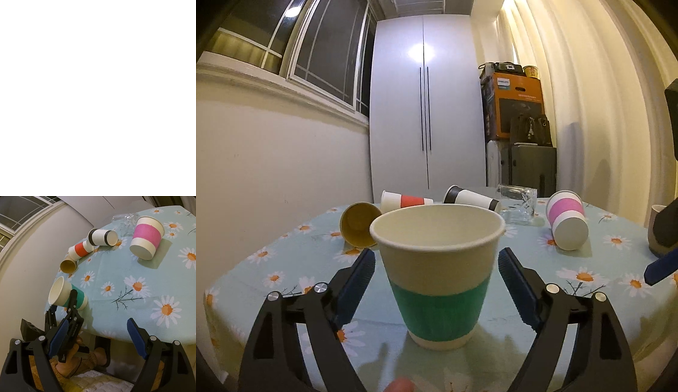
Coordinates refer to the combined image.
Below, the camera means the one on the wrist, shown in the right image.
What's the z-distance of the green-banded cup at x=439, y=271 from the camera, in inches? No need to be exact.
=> 3
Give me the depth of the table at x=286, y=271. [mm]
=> 176
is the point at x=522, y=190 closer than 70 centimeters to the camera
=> yep
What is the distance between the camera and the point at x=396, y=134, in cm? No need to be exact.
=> 150
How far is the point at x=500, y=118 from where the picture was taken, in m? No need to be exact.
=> 1.22
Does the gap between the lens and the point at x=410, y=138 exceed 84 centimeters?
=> yep
